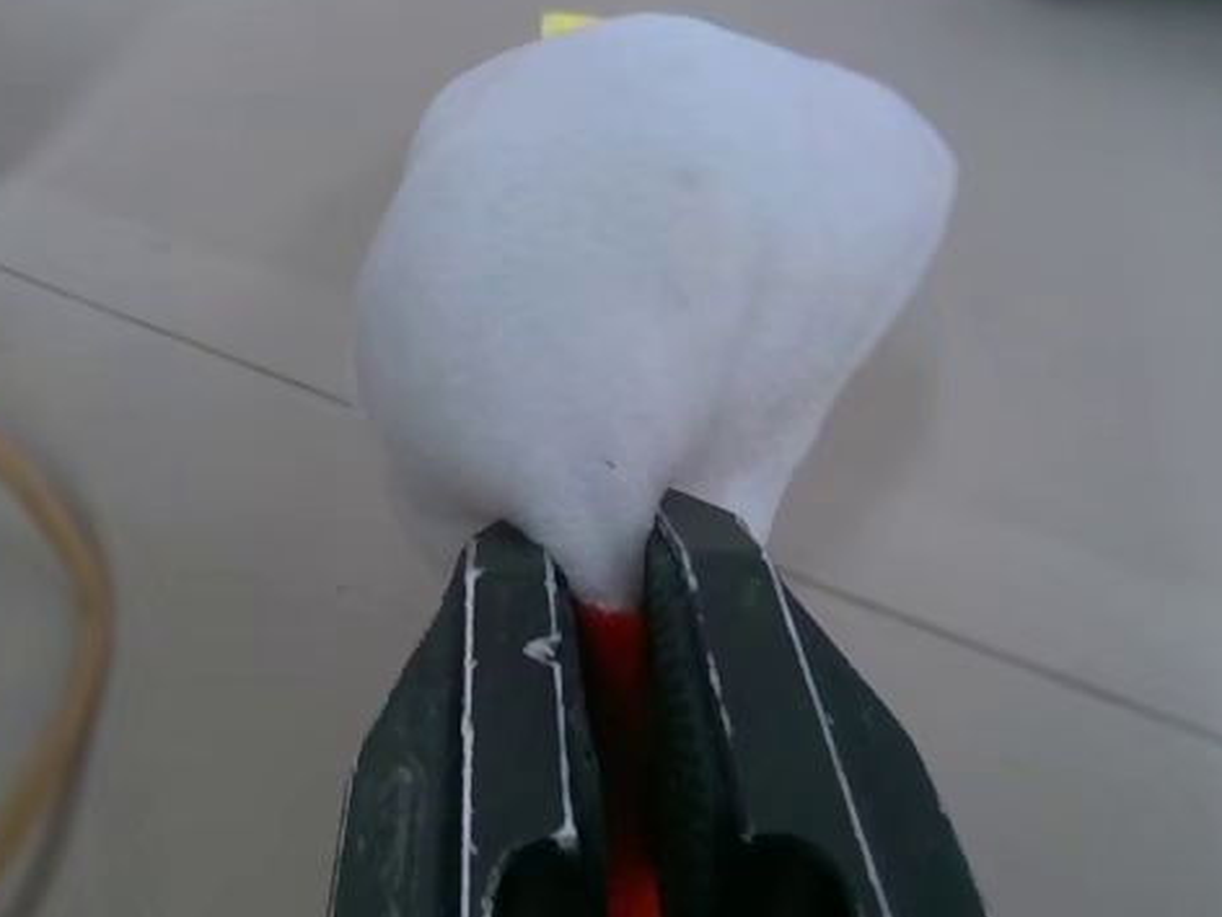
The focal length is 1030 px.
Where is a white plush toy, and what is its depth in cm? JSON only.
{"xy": [661, 226], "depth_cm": 9.9}
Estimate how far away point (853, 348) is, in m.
0.108
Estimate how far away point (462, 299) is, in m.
0.095
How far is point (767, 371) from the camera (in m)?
0.100
